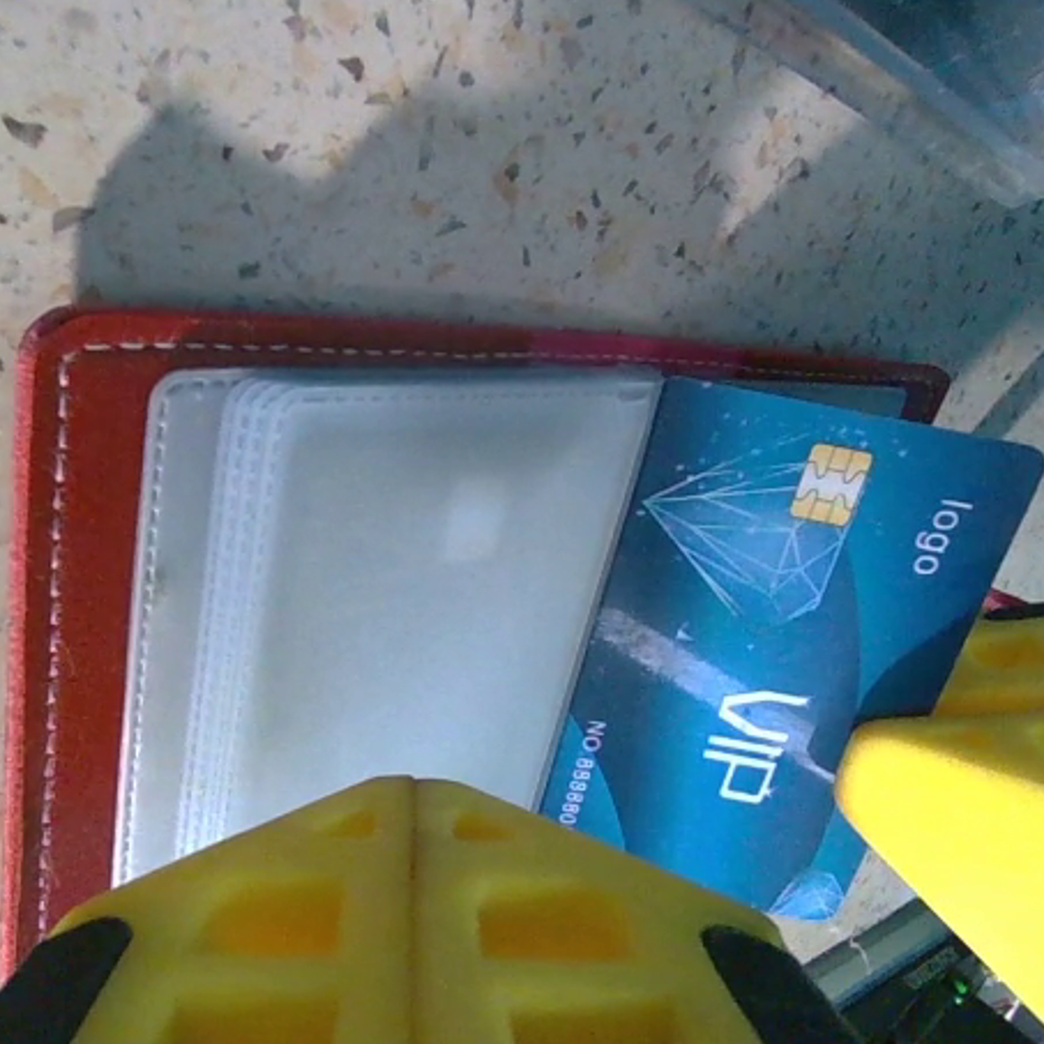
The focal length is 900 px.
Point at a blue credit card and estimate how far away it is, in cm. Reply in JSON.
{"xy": [812, 547], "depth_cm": 11.9}
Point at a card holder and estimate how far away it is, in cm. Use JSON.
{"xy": [404, 533], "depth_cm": 9.8}
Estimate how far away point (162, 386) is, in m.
0.079
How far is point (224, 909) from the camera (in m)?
0.069
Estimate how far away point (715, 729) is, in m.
0.129
